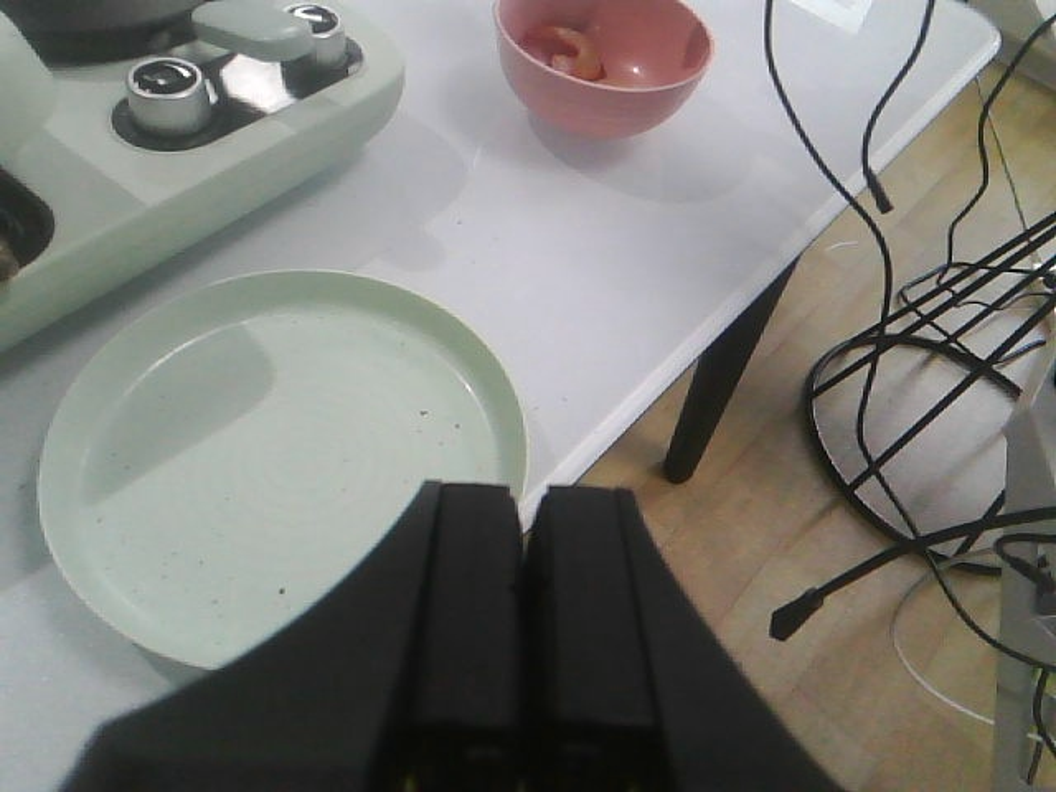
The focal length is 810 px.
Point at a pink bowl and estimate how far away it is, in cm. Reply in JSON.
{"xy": [654, 45], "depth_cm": 53.4}
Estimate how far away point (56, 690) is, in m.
0.27
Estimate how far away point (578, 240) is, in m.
0.46
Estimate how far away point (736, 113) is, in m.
0.56
